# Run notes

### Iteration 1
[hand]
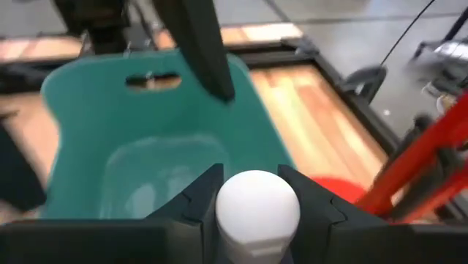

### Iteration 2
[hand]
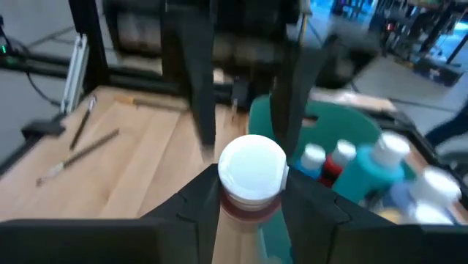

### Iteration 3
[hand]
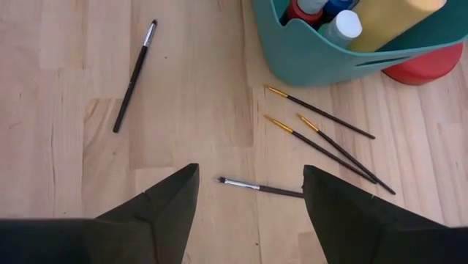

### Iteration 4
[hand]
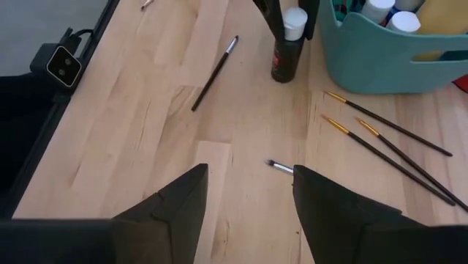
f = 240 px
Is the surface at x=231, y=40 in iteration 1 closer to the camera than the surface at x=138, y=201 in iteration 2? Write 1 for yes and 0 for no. 0
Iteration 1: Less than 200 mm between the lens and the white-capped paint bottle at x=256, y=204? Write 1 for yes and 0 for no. 1
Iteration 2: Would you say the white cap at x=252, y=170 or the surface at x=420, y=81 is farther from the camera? the surface at x=420, y=81
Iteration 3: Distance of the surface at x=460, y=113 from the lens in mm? 350 mm
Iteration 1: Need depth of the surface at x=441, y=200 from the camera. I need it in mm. 125 mm
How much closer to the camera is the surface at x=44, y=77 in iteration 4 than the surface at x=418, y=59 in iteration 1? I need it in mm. 1898 mm
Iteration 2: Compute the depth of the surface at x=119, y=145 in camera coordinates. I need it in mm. 399 mm
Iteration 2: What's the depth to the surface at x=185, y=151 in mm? 412 mm
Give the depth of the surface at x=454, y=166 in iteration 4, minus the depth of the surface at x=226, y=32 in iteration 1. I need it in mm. -290 mm
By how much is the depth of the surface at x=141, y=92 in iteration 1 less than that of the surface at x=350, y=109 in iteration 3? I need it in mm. 58 mm
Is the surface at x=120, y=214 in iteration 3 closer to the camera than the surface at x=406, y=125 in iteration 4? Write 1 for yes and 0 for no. 1
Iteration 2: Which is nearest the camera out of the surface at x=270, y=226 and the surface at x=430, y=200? the surface at x=430, y=200
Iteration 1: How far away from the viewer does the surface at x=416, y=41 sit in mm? 2462 mm
